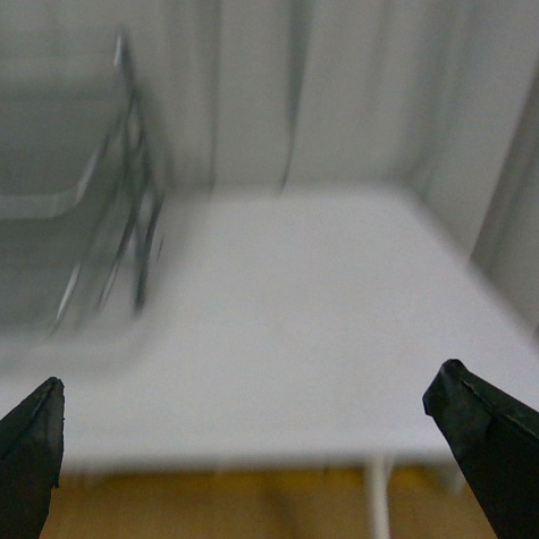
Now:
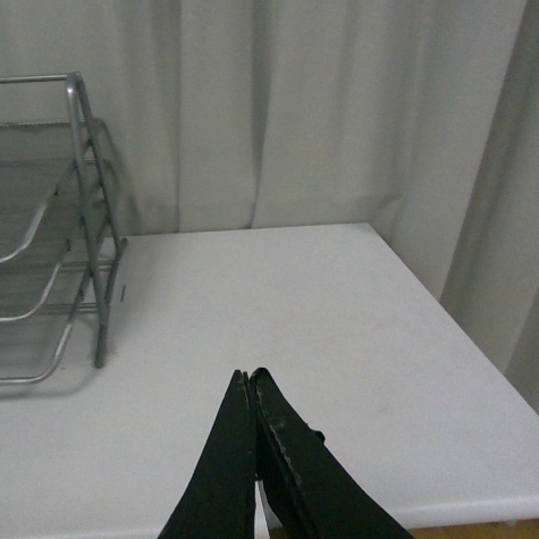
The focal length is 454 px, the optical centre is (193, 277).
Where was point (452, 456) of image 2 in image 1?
hidden
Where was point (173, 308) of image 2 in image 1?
[208, 262]
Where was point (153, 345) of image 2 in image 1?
[190, 295]
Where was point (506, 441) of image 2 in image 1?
hidden
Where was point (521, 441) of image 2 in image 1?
hidden
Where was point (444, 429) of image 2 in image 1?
hidden
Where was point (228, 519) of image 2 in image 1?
on the gripper
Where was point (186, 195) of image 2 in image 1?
[222, 158]
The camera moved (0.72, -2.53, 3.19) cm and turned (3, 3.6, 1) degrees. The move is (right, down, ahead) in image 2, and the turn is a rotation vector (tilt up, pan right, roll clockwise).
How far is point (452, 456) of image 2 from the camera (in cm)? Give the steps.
In image 1: hidden, so can't triangulate
Estimated depth ≈ 37.1 cm
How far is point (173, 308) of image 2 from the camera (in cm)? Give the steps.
In image 1: (208, 262)
Lens distortion: small
Without the rotation = (208, 262) rotated by (-3, -3.6, -1) degrees = (179, 286)
Parallax in y = 286 − 308 = -22 px
Pixels from centre = 286 − 277 = 9 px
Depth = (focal length × move down − pixels from centre × move ahead) ÷ parallax = (454 × (-2.53) − 9 × 3.19) ÷ (-22) = (-1148.62 − 28.71) ÷ (-22) = -1177.33 ÷ (-22) = 53.5 cm
